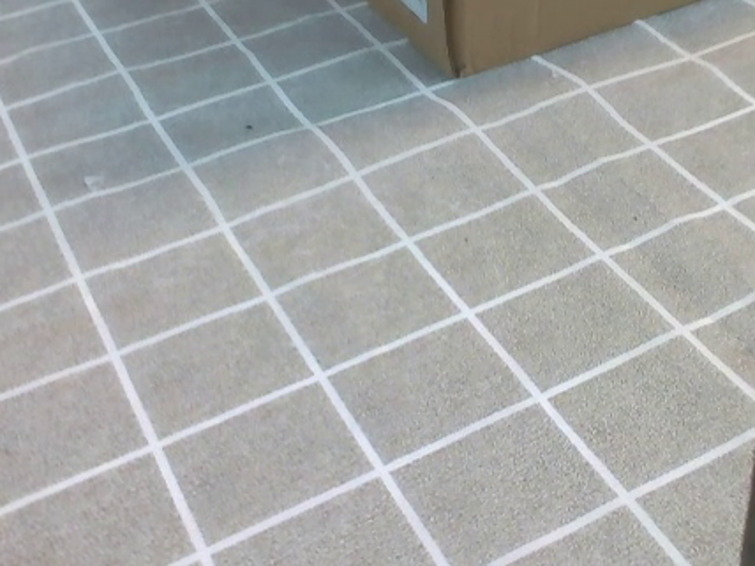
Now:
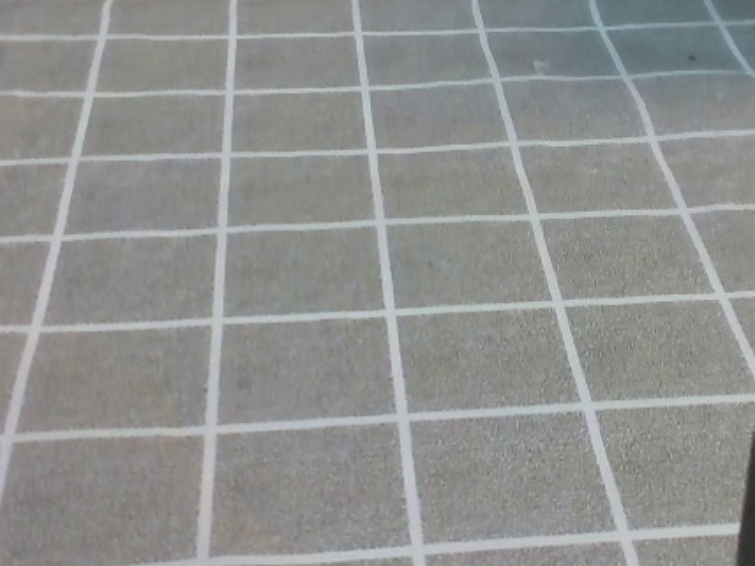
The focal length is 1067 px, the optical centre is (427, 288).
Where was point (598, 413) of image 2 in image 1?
[215, 557]
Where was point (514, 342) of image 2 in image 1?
[113, 509]
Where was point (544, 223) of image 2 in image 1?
[125, 358]
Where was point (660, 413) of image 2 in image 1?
[279, 531]
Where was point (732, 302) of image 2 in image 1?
[331, 379]
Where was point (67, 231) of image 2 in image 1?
out of view
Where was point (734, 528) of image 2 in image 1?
out of view
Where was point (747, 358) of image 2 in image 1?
[354, 436]
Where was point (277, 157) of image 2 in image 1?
out of view
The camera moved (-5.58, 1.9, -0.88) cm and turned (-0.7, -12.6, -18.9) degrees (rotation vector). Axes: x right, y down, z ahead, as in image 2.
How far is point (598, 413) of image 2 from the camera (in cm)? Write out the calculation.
Same point in image 1: (215, 557)
Lens distortion: small
Corrected for the turn = (215, 557) rotated by (0.7, 12.6, 18.9) degrees = (378, 493)
Parallax in x = 378 − 598 = -220 px
Pixels from centre = 378 − 427 = -49 px
Depth = (focal length × move right − pixels from centre × move ahead) / parallax = (1067 × (-5.58) − (-49) × (-0.88)) / (-220) = (-5953.86 − 43.12) / (-220) = -5996.98 / (-220) = 27.3 cm
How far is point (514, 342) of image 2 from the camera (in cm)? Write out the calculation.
Same point in image 1: (113, 509)
Lens distortion: small
Corrected for the turn = (113, 509) rotated by (0.7, 12.6, 18.9) degrees = (303, 415)
Parallax in x = 303 − 514 = -211 px
Pixels from centre = 303 − 427 = -124 px
Depth = (focal length × move right − pixels from centre × move ahead) / parallax = (1067 × (-5.58) − (-124) × (-0.88)) / (-211) = (-5953.86 − 109.12) / (-211) = -6062.98 / (-211) = 28.7 cm
